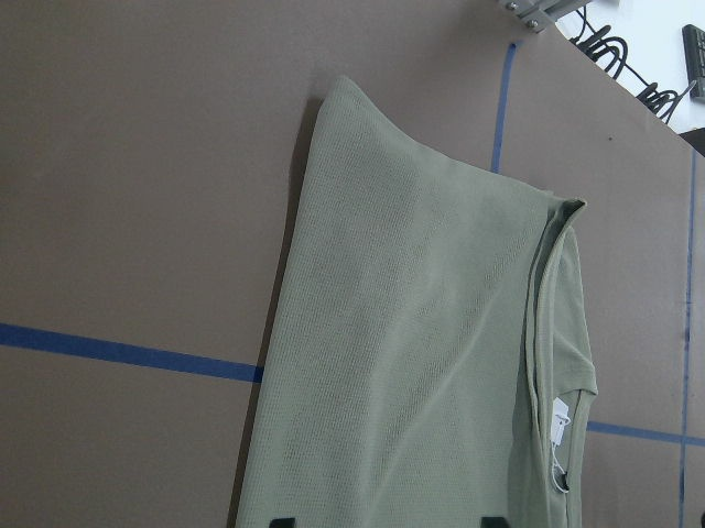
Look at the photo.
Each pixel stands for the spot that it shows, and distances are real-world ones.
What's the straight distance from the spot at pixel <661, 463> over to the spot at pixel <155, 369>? I get 59.2cm.
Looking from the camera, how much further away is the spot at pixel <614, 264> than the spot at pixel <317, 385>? The spot at pixel <614, 264> sits 23.5cm further back.
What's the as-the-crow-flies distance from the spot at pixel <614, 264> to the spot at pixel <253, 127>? About 43.8cm.
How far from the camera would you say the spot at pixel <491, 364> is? It's 43.6cm away.
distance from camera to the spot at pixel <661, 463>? I'd estimate 59.7cm.
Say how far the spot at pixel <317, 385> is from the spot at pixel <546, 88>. 39.0cm
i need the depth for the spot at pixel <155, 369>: I'd say 28.2cm.
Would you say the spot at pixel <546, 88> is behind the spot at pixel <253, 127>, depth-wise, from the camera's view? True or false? true
